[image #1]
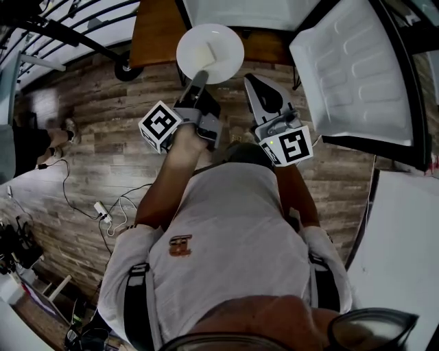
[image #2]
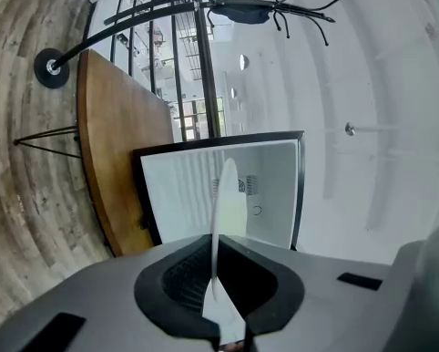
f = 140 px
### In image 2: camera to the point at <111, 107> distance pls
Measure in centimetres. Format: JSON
{"result_cm": 34.6}

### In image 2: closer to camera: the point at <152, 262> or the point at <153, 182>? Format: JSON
{"result": "point at <152, 262>"}

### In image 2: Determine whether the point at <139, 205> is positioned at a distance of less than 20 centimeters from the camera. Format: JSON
{"result": false}

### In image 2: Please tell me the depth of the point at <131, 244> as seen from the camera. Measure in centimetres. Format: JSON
{"result_cm": 39.8}

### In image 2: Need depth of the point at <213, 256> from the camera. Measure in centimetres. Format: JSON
{"result_cm": 9.9}

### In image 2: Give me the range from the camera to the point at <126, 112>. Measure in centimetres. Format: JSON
{"result_cm": 42.7}

